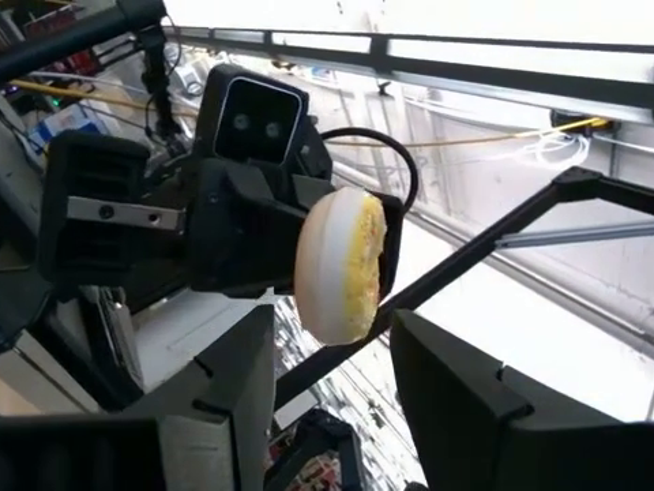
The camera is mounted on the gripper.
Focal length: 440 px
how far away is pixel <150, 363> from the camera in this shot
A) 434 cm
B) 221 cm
A)
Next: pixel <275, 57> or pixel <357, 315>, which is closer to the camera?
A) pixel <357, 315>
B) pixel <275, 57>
A)
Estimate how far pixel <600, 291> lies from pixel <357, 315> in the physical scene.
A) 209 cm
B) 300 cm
B)
